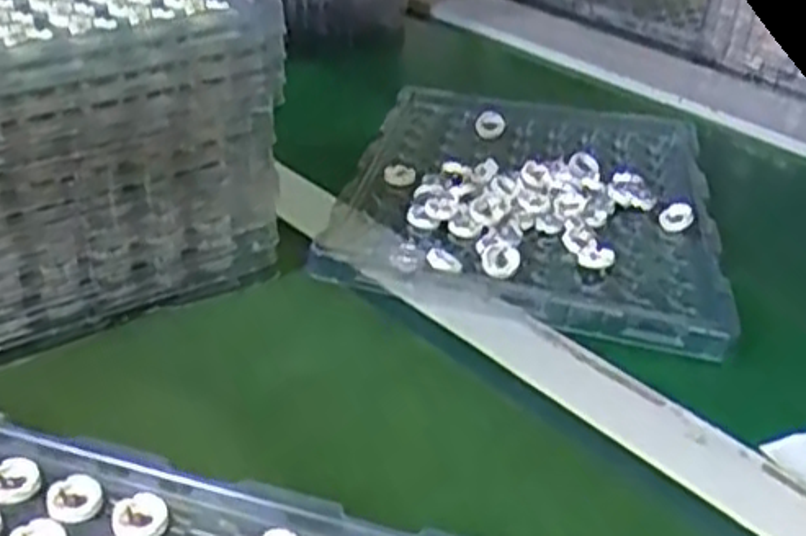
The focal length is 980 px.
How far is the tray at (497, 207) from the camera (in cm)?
74.3
